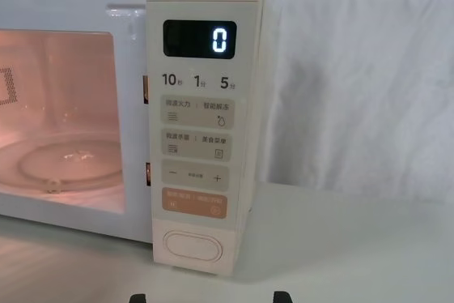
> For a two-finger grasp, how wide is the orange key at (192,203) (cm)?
2.2
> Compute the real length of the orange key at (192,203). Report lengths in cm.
5.9
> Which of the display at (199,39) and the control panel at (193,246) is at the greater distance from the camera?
control panel
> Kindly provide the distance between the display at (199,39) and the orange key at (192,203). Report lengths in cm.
13.1
